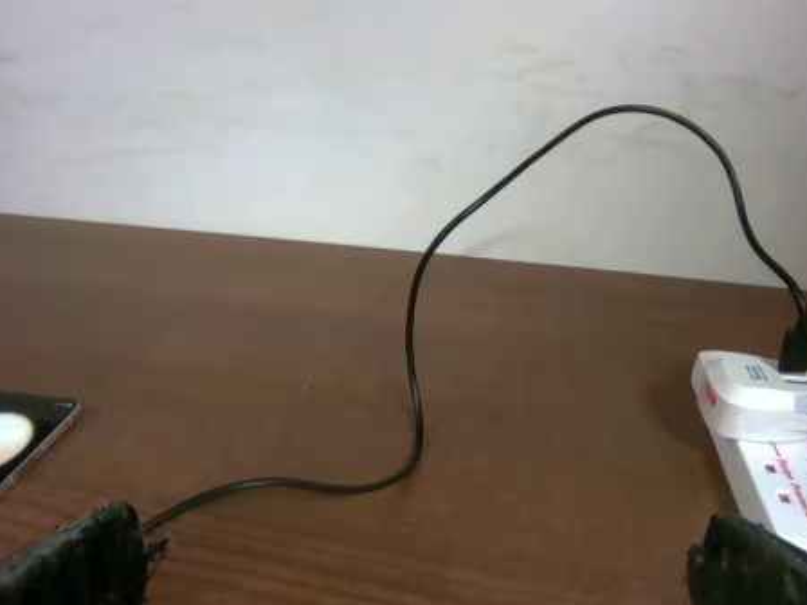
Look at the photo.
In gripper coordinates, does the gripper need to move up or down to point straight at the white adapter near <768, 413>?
Down

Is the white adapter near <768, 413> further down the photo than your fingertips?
No

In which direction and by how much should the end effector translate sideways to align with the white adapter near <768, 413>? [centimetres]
Right by 19.4 cm

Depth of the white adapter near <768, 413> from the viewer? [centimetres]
33.0 cm

